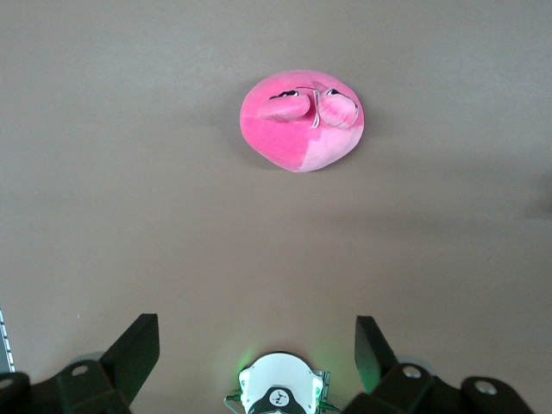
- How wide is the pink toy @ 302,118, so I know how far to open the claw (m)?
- 0.166 meters
